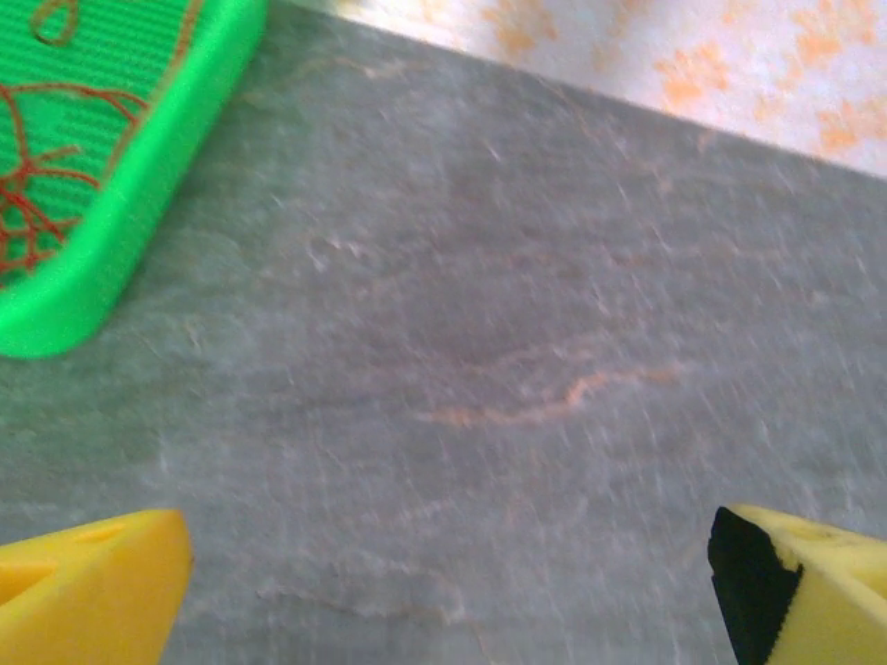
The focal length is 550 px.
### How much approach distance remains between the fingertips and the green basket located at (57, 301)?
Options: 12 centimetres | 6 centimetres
12 centimetres

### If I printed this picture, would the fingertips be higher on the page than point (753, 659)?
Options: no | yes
yes

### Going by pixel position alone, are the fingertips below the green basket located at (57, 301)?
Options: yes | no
yes

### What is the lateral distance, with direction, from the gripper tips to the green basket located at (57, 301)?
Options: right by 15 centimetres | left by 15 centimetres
left by 15 centimetres

